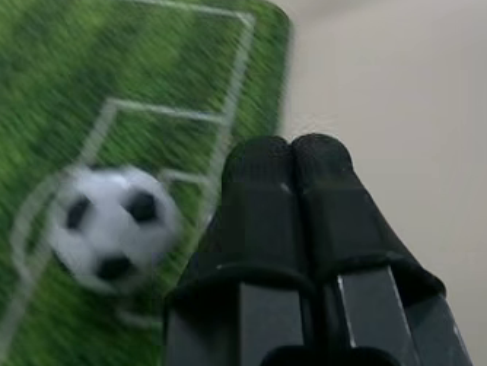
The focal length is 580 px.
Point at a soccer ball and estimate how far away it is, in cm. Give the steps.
Location: (114, 225)
Edge pixels: (72, 276), (149, 174)
Apparent span = sqrt((149 - 72)**2 + (276 - 174)**2) = 128 px
Actual span ~ 2.5 cm
Distance = focal length * actual span / apparent span = 580 * 2.5 / 128 = 11.3 cm
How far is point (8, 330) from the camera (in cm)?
10.4
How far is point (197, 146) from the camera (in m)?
0.142
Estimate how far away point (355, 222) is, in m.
0.072
